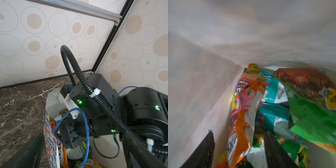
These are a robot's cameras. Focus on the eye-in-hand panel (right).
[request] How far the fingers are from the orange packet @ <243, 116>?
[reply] 2 centimeters
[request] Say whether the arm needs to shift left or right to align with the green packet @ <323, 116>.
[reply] Right
